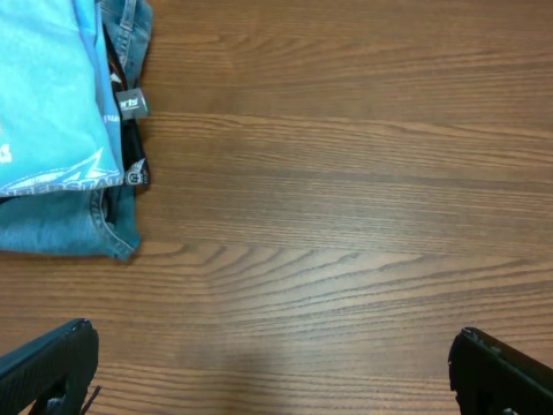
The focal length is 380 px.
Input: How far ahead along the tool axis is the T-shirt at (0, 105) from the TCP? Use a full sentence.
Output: The forward distance from the fingertips along the gripper's axis to the T-shirt at (0, 105) is 8.3 inches.
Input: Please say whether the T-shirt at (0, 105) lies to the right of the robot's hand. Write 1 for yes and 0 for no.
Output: 0
